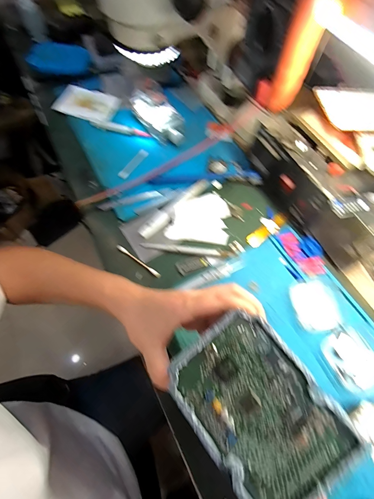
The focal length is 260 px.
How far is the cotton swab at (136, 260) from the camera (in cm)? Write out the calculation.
Opposite edges: (116, 246), (160, 277)
Real size parallel to the image plane ≈ 7.7 cm
Size in the image = √((160 − 116)² + (277 − 246)²) = 54 px
Depth = focal length × real size / size in the image = 260 × 7.7 / 54 = 37.1 cm
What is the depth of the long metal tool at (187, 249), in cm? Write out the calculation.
Opposite edges: (139, 244), (235, 254)
Real size parallel to the image plane ≈ 13.9 cm
Size in the image = √((235 − 139)² + (254 − 244)²) = 97 px
Depth = focal length × real size / size in the image = 260 × 13.9 / 97 = 37.3 cm
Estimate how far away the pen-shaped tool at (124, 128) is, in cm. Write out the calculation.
Opposite edges: (89, 121), (151, 137)
Real size parallel to the image plane ≈ 12.0 cm
Size in the image = √((151 − 89)² + (137 − 121)²) = 64 px
Depth = focal length × real size / size in the image = 260 × 12.0 / 64 = 48.8 cm
